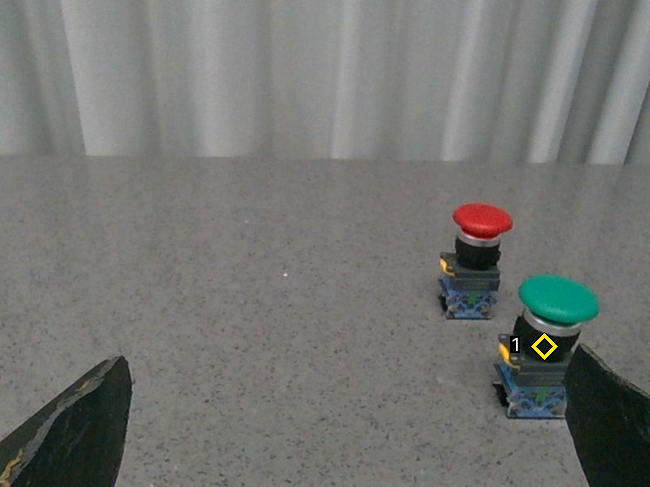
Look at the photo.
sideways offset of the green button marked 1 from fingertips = 5 inches right.
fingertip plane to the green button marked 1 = 5 inches.
